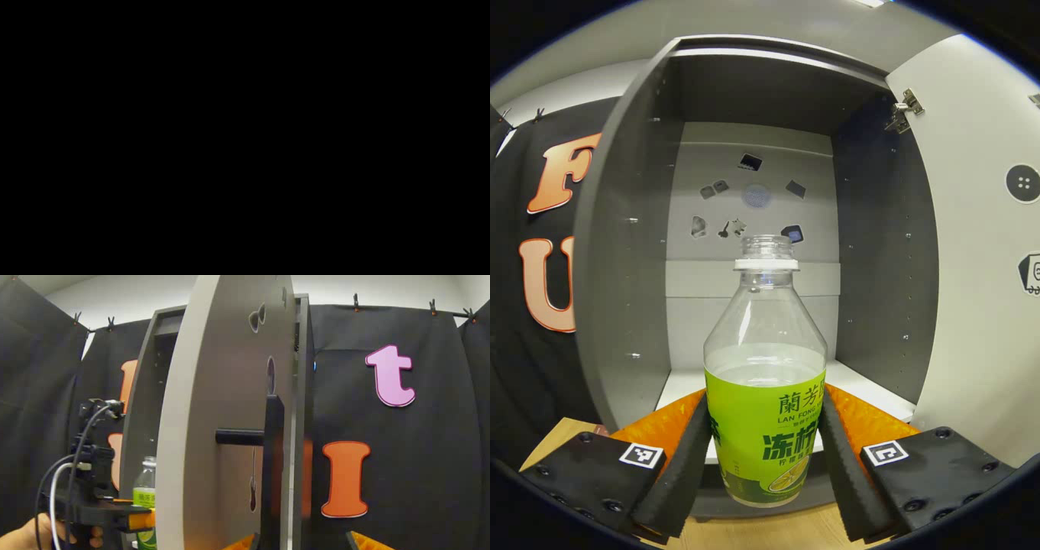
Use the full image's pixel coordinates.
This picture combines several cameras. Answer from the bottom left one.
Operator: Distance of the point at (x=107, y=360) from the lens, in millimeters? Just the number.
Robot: 946
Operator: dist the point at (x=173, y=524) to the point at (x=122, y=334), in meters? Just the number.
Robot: 1.07
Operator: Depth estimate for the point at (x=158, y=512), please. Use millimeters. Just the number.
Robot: 110
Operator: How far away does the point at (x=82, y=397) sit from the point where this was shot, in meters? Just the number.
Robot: 0.90
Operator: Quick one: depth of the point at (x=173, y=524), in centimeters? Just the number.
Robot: 11
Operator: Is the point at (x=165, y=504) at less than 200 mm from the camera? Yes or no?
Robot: yes
